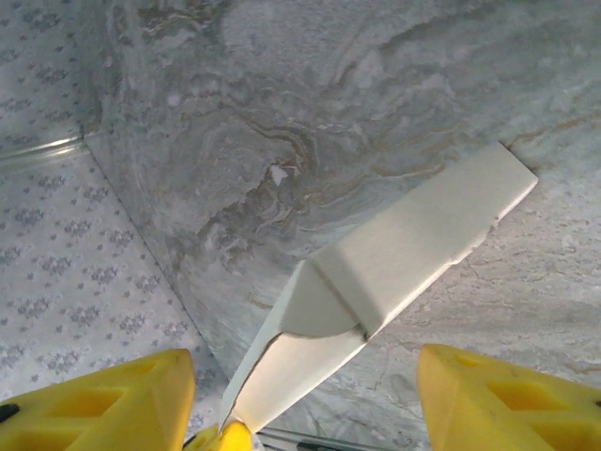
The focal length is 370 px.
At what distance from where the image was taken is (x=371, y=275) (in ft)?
0.359

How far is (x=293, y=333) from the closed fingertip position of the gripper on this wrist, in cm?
0.8

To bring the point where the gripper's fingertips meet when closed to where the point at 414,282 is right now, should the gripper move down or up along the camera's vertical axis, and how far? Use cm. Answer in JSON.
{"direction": "up", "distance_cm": 1.8}

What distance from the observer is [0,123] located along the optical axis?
669 mm

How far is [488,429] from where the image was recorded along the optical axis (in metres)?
0.060

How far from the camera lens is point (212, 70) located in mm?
334

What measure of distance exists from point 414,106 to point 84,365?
74.2 cm

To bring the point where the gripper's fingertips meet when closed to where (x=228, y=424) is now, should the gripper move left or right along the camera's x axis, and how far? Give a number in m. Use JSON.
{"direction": "left", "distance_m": 0.050}

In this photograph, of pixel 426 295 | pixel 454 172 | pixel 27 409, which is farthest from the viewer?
pixel 426 295

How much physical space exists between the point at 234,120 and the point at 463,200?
252 millimetres

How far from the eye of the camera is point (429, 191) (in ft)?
0.456

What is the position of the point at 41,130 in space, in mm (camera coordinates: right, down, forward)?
(-530, -195, 739)

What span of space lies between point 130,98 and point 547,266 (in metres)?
0.524

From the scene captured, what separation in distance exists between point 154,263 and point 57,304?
0.632 ft

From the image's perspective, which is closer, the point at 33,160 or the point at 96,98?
the point at 96,98

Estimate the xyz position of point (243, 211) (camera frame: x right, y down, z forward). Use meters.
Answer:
(-0.064, -0.015, 0.402)

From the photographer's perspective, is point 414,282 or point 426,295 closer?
point 414,282

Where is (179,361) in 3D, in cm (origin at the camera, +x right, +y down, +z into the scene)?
(-2.9, 3.2, 8.6)

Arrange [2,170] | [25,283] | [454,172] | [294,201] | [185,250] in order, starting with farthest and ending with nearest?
[2,170]
[25,283]
[185,250]
[294,201]
[454,172]

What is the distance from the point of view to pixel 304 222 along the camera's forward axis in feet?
1.072

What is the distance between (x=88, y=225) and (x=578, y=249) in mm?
839

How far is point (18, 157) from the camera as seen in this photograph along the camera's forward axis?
29.49 inches

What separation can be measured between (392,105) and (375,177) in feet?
0.164

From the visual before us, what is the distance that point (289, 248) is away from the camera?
0.364 metres

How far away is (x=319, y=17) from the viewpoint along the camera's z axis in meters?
0.226

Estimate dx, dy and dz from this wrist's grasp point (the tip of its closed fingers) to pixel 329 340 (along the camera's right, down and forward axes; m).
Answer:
(0.006, -0.004, 0.006)
